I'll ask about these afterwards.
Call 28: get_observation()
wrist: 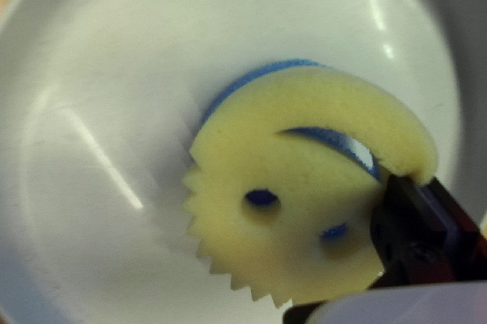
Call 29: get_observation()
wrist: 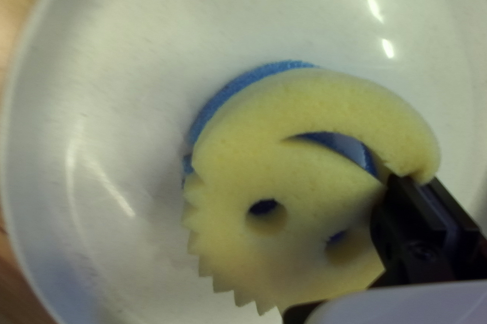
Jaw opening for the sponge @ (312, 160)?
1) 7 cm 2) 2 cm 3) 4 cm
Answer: 1
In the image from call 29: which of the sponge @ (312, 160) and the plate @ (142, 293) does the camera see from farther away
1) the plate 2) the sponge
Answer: 1
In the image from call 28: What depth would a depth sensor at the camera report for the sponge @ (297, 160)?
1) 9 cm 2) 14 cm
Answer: 2
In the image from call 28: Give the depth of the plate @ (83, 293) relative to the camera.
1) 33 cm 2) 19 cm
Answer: 2
